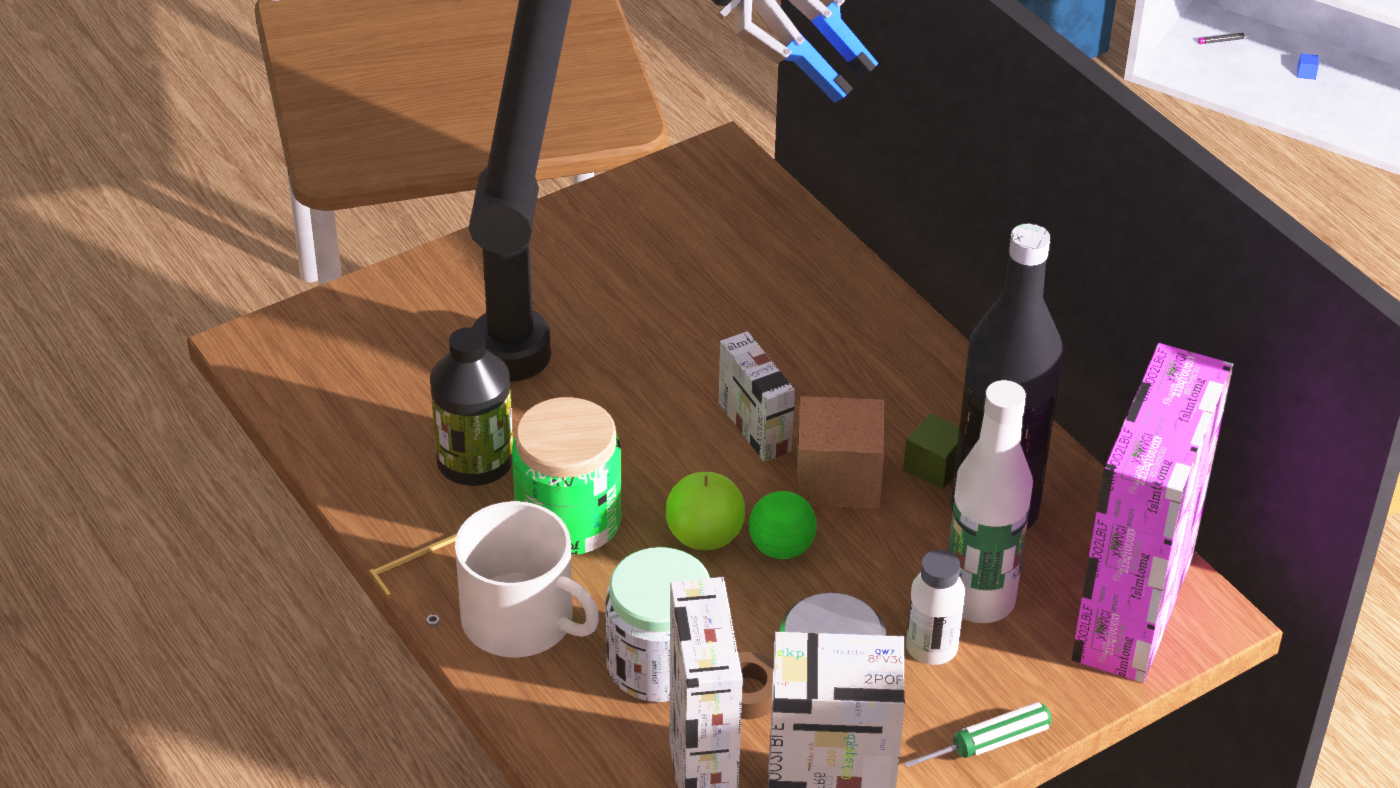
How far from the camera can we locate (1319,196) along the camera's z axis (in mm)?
3652

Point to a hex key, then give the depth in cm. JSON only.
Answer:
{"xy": [404, 560], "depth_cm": 215.4}

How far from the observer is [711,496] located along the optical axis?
2135mm

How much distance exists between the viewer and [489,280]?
2.26 metres

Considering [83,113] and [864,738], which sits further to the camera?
[83,113]

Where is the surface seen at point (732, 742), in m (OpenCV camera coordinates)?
(0.024, 0.253, 1.879)

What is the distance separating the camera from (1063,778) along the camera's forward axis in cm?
266.4

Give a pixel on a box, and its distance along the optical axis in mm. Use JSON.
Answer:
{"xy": [840, 451], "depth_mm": 2163}

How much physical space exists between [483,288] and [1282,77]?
5.957 ft

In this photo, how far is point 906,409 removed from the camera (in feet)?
7.54

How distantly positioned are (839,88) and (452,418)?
1.396 feet

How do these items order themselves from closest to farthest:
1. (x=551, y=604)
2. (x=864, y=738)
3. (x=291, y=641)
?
(x=864, y=738), (x=551, y=604), (x=291, y=641)

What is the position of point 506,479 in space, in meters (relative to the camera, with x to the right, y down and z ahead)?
(-0.167, 0.074, 2.230)

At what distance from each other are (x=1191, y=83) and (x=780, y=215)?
150.5 centimetres

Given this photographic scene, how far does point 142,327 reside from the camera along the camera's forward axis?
11.236 feet

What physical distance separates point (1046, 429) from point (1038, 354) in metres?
0.09

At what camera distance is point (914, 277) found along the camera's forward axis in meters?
2.53

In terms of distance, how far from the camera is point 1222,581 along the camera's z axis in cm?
215.4

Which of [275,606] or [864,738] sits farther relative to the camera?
[275,606]
